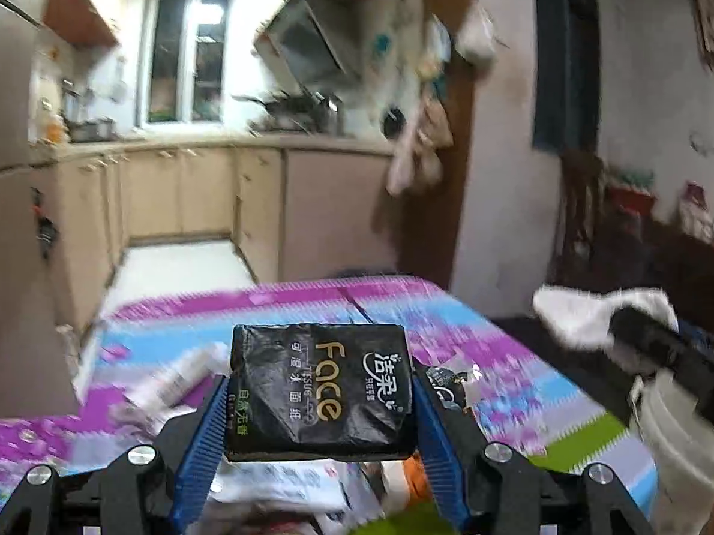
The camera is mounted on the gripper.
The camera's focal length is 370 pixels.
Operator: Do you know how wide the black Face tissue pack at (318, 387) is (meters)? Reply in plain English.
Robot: Something like 0.059 m.
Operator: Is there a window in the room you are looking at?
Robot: Yes, there is a window above the counter at the back.
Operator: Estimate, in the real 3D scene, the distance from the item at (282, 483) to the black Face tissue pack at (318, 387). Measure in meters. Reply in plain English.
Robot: It comes to 0.148 m.
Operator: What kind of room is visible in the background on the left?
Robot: A kitchen
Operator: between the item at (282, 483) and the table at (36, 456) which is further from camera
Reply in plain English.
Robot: Looks like the table.
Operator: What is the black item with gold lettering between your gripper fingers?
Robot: A pack of Face tissues
